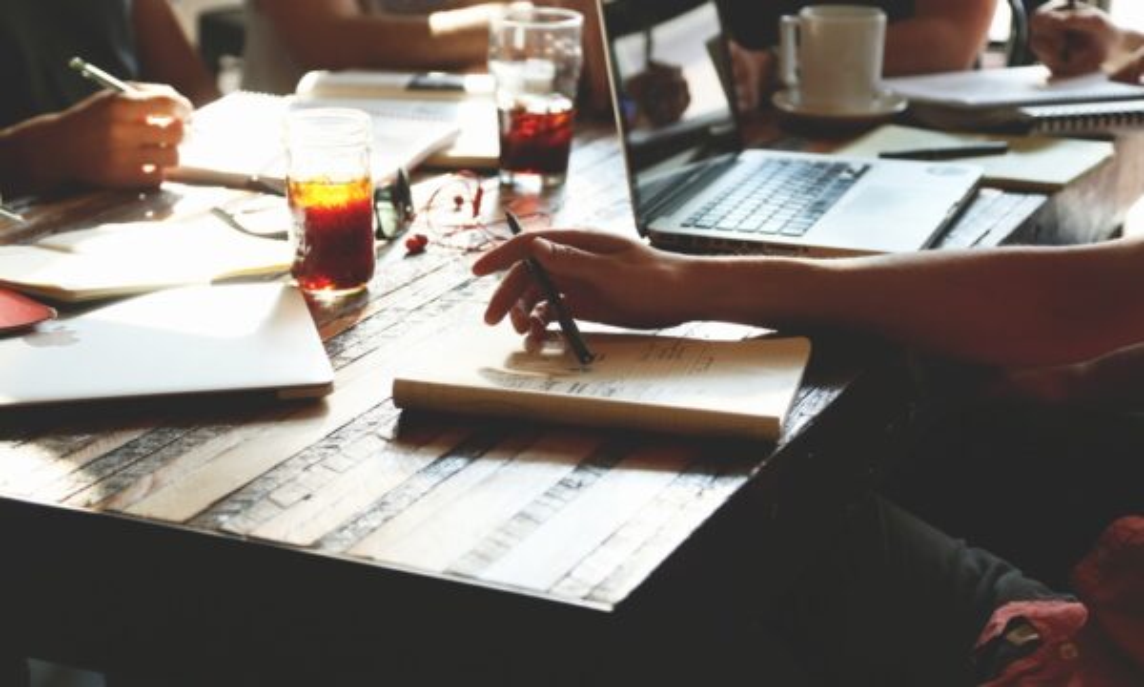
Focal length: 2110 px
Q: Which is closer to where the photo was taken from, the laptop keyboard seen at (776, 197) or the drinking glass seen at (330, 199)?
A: the drinking glass
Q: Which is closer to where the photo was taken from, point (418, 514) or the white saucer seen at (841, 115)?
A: point (418, 514)
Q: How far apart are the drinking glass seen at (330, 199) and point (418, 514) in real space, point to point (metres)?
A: approx. 0.380 metres
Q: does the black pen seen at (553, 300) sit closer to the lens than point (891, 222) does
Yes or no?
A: yes
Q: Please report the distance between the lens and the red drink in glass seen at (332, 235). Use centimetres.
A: approx. 148.5 centimetres
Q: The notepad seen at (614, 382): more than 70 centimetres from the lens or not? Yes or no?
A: yes
